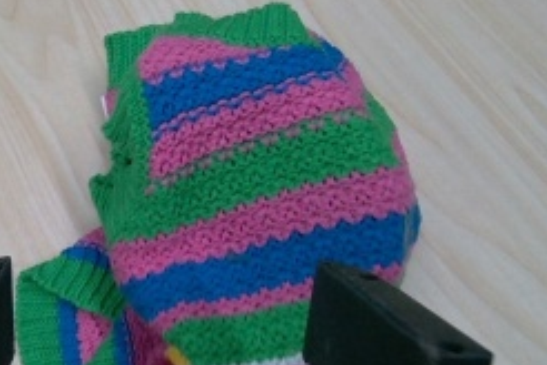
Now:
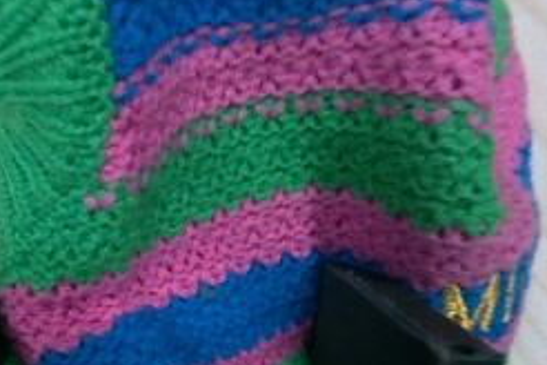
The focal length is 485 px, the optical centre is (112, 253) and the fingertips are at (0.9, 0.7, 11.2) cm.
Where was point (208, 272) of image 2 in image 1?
[235, 243]
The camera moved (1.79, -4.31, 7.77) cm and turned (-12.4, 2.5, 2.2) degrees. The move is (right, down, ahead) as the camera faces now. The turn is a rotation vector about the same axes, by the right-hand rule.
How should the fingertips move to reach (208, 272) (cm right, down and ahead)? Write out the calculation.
Match in image 1: (235, 243)
Lens distortion: small
Without the rotation = (235, 243) rotated by (12.4, -2.5, -2.2) degrees = (213, 132)
Shift in y = 132 − 272 = -140 px
Pixels from centre = 132 − 253 = -121 px
Depth = (focal length × move down − pixels from centre × move ahead) / shift = (485 × (-4.31) − (-121) × 7.77) / (-140) = (-2090.35 − (-940.17)) / (-140) = -1150.18 / (-140) = 8.2 cm
Right of the camera = (x − centre x) × depth / focal length = (208 − 112) × 8.2 / 485 = 1.6 cm
Down from the camera = (y − centre y) × depth / focal length = (272 − 253) × 8.2 / 485 = 0.3 cm
Offset = (right, down, depth) − fingertips = (1.6, 0.3, 8.2) − (0.9, 0.7, 11.2) = (0.7, -0.4, -3.0) cm
Between the fingers? maybe
